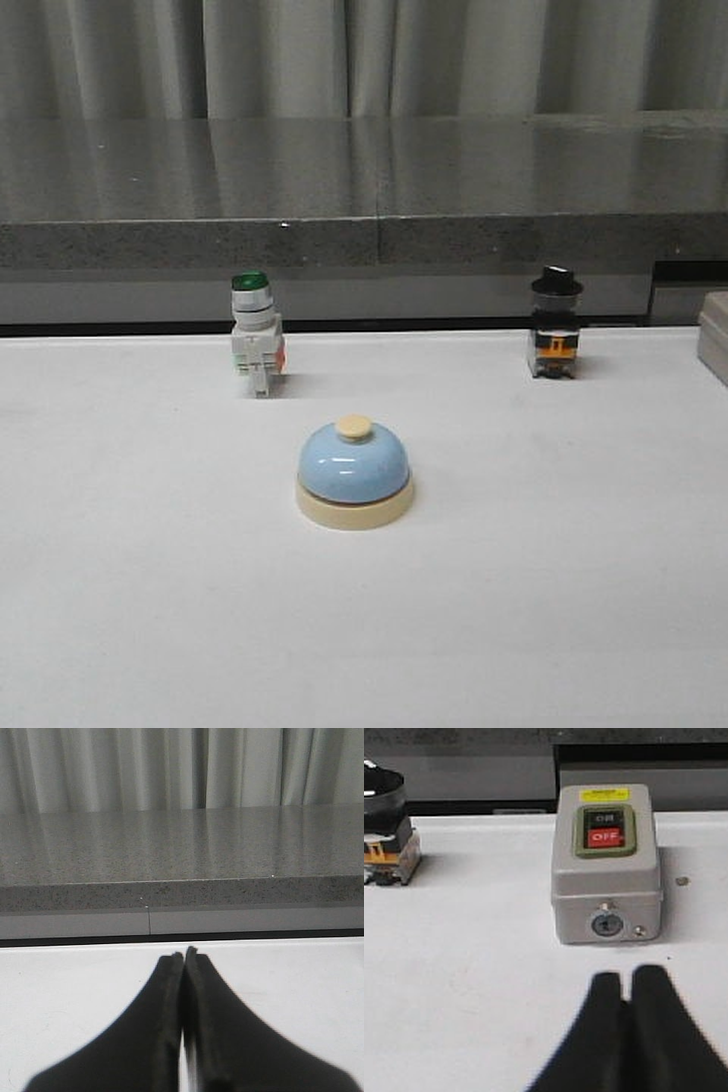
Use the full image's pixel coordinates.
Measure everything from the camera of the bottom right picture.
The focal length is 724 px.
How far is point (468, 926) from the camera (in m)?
0.412
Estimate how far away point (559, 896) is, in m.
0.377
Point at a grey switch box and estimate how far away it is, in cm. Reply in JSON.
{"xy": [606, 865], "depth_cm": 37.5}
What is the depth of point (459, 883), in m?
0.449
